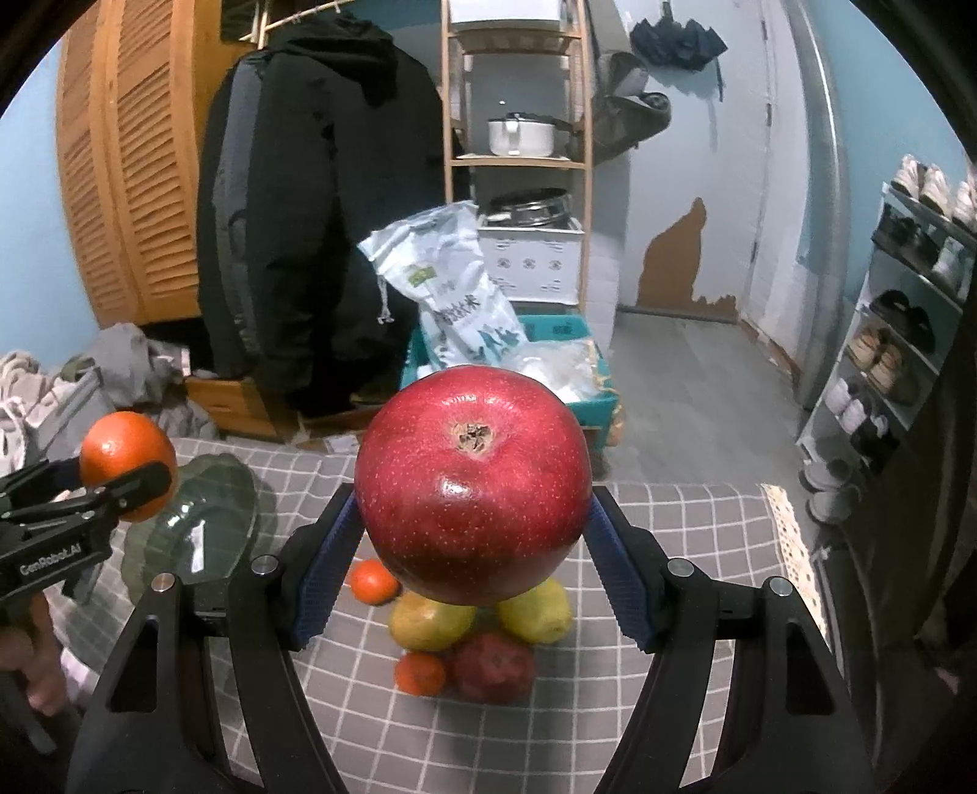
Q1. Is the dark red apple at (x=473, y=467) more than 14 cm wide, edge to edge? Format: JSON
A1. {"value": false}

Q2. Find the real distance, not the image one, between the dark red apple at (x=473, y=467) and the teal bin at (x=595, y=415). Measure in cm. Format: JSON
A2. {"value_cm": 53.5}

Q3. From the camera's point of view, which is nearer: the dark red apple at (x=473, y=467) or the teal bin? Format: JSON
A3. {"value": "dark red apple"}

